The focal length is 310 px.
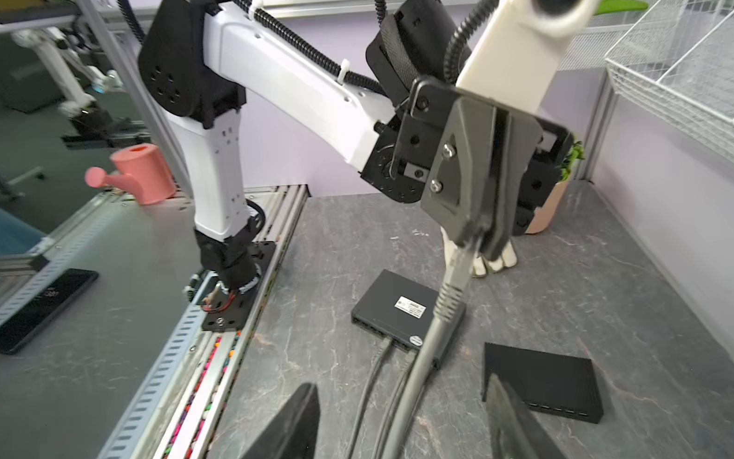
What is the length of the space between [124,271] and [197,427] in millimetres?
403

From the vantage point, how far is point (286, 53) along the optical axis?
0.958 feet

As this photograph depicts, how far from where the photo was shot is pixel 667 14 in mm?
428

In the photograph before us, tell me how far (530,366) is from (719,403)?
0.759 ft

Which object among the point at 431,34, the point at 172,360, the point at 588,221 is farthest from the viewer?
the point at 588,221

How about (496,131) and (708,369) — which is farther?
(708,369)

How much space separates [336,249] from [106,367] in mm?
399

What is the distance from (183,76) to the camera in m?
0.32

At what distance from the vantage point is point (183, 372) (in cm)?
51.5

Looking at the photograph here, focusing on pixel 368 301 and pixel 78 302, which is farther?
pixel 78 302

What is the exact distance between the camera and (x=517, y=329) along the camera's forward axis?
47.0 cm

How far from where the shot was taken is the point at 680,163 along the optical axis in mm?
478

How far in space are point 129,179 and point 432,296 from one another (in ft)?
2.61

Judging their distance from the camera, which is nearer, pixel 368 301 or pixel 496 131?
pixel 496 131

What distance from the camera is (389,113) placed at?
296mm

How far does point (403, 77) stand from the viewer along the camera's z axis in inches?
9.68

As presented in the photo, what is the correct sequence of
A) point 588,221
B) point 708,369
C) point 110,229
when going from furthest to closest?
1. point 110,229
2. point 588,221
3. point 708,369

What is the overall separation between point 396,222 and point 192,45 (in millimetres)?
482

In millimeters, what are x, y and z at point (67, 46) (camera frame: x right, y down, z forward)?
(-897, -520, 1046)

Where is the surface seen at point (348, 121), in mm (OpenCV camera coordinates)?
(-15, -92, 286)

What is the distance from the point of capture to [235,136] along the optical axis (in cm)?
42.1

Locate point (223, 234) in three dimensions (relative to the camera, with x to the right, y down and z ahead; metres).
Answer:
(-0.208, 0.005, 0.490)

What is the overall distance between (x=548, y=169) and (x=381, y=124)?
0.15 m
